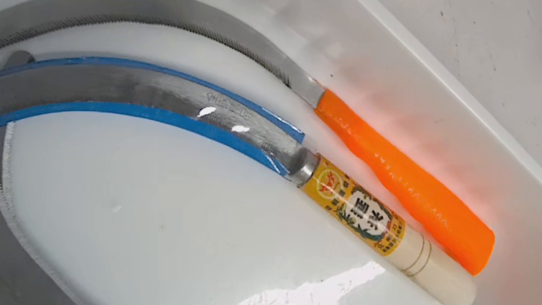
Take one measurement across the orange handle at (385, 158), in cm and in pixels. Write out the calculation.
Physical size ≈ 13.9 cm
Opposite edges: (322, 97), (488, 259)
Size in the image = sqrt((488 - 322)^2 + (259 - 97)^2) = 232 px
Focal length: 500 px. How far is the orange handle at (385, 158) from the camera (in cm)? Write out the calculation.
Distance from the camera = focal length * physical size / size in the image = 500 * 13.9 / 232 = 30.0 cm
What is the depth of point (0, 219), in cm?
20.2
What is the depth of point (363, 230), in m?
0.267
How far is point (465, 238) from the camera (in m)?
0.299
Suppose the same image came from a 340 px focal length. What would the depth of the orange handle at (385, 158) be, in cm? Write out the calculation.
Distance from the camera = focal length * physical size / size in the image = 340 * 13.9 / 232 = 20.4 cm
